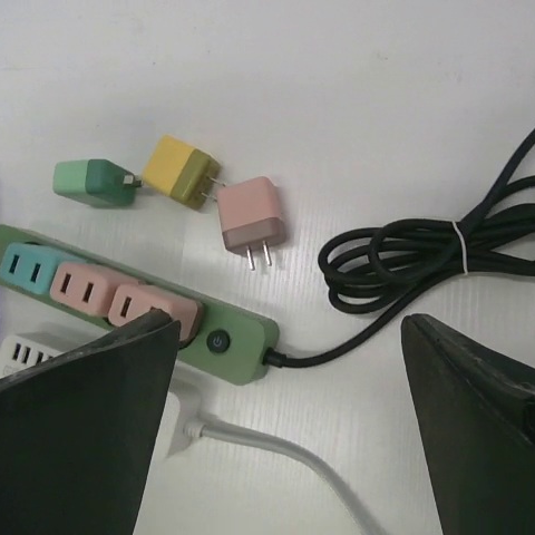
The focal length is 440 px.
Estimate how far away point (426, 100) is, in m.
0.308
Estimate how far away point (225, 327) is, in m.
0.292
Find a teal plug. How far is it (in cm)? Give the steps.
Location: (96, 183)
Edge pixels: (54, 183), (140, 183)
Apparent size = 140 - 54 = 86 px
Physical size ≈ 6.2 cm
Depth = focal length × physical size / apparent size = 440 × 6.2 / 86 = 31.7 cm
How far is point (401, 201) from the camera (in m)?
0.303
